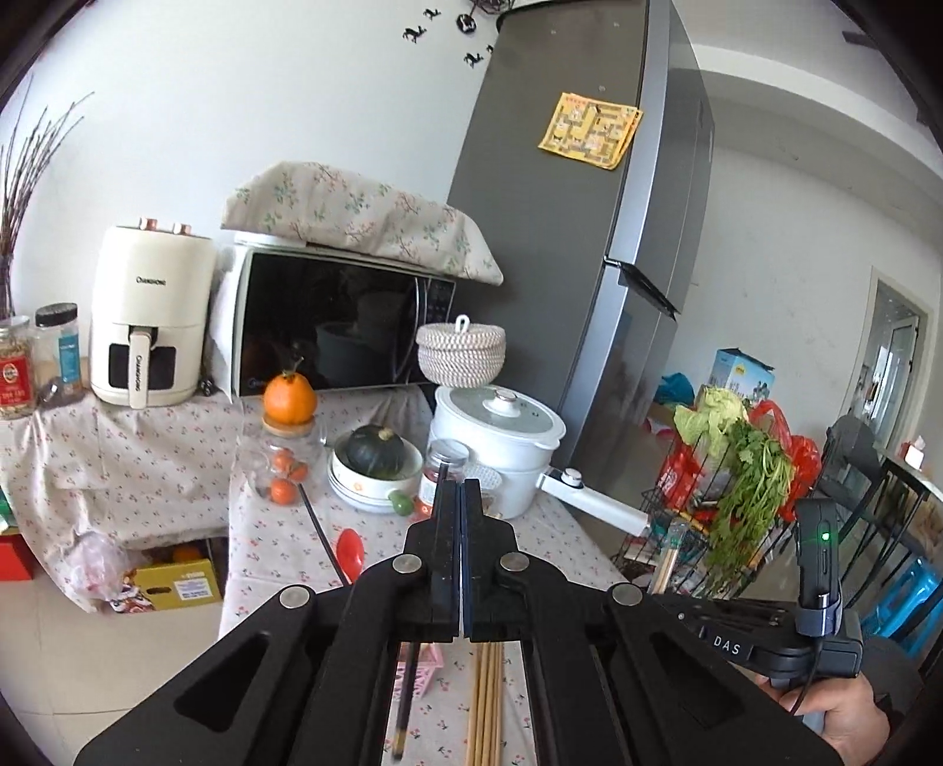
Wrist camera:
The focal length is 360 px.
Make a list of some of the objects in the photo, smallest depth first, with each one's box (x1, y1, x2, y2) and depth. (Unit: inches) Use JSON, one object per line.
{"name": "pink plastic basket", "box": [393, 643, 444, 701], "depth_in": 9.6}
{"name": "red spoon", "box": [335, 528, 365, 583], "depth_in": 11.5}
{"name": "green leafy vegetable", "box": [705, 421, 795, 595], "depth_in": 14.6}
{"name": "orange pumpkin", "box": [263, 370, 318, 425], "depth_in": 18.5}
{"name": "green leafy vegetable", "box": [674, 387, 747, 458], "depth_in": 19.4}
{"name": "white electric pot", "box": [430, 386, 648, 535], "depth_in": 21.5}
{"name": "dark green pumpkin", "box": [345, 424, 407, 480], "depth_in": 21.8}
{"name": "white woven basket", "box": [416, 315, 506, 388], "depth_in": 24.5}
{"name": "black microwave oven", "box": [232, 243, 455, 396], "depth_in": 24.8}
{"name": "gray refrigerator", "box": [449, 0, 714, 492], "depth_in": 29.1}

